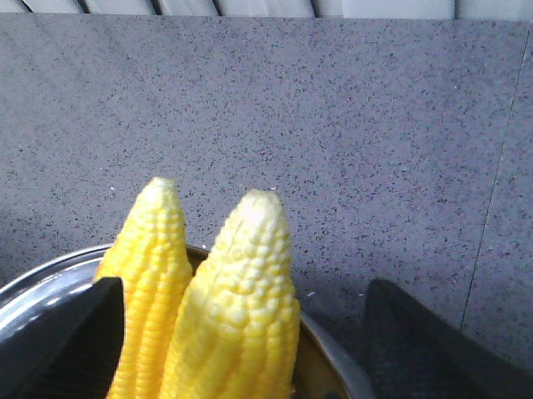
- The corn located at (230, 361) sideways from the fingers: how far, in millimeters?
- Left 5 mm.
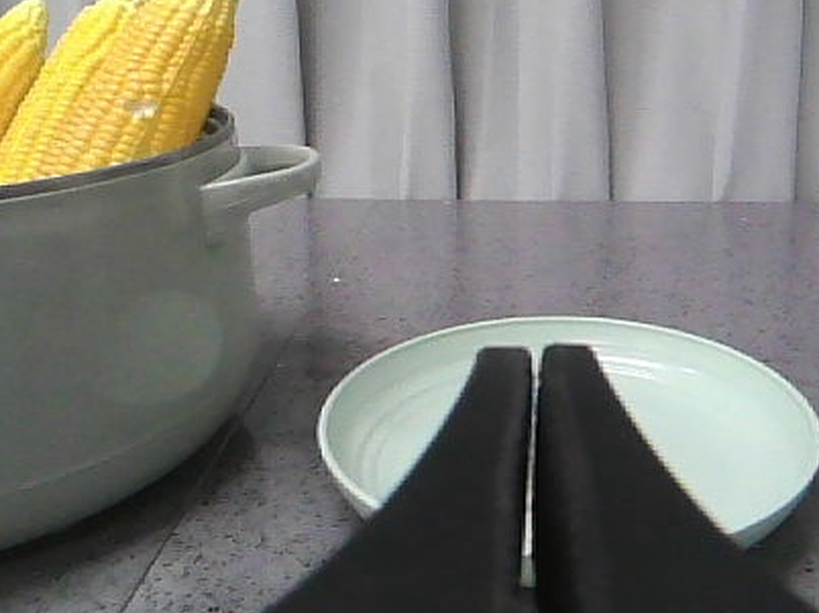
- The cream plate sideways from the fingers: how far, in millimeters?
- Right 85 mm.
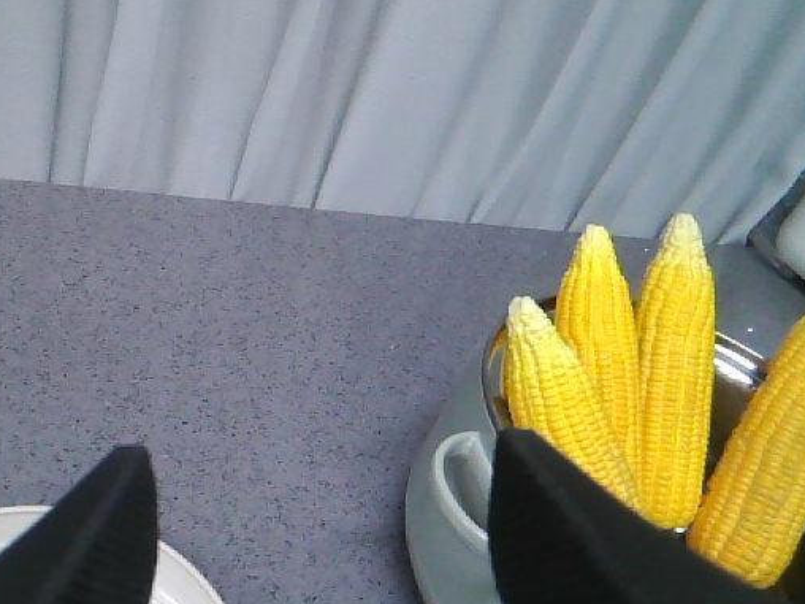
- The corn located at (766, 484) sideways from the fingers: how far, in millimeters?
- Right 197 mm.
